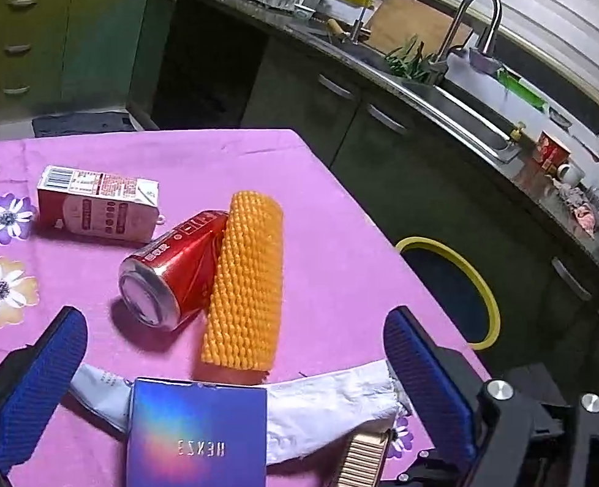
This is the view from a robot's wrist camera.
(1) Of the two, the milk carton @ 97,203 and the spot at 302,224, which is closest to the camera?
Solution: The milk carton @ 97,203.
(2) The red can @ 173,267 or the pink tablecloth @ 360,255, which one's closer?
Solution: The red can.
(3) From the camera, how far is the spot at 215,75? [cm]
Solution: 129.6 cm.
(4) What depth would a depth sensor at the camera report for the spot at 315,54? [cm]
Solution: 99.1 cm.
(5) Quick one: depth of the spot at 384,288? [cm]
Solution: 43.6 cm.
